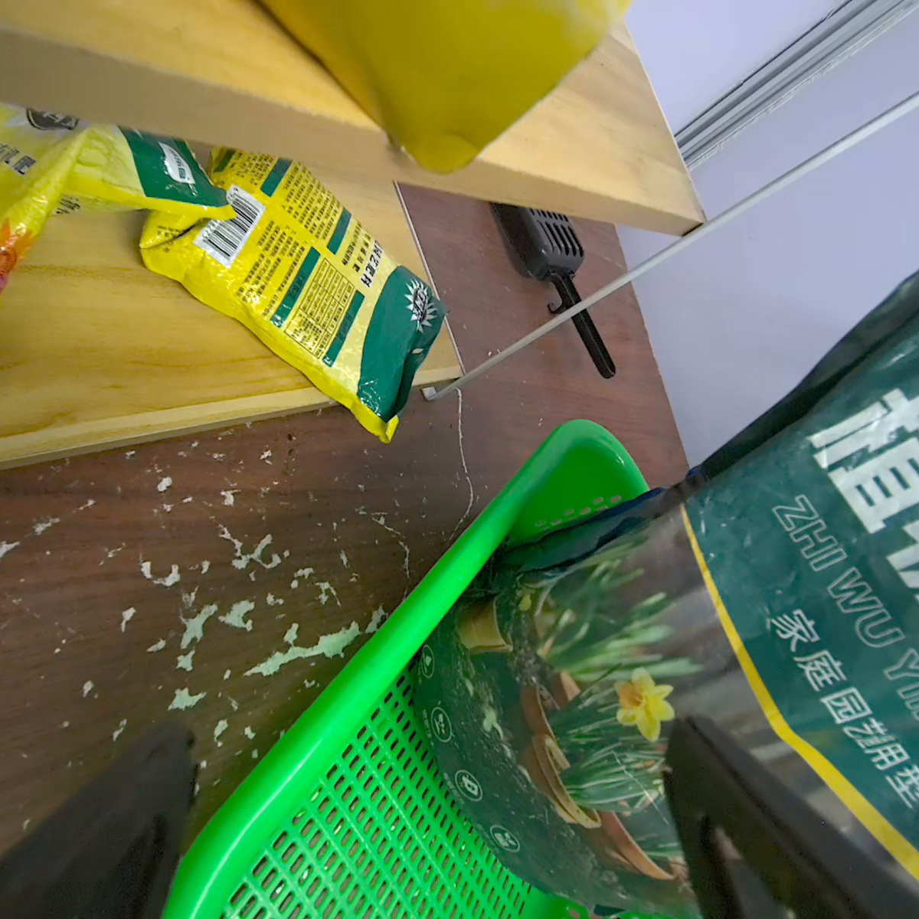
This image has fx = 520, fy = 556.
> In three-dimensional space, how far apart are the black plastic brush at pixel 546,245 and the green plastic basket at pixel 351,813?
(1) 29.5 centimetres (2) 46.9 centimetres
2
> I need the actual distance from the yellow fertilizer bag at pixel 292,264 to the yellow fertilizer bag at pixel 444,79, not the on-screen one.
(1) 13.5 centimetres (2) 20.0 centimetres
2
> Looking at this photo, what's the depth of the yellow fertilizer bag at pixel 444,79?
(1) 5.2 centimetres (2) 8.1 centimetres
2
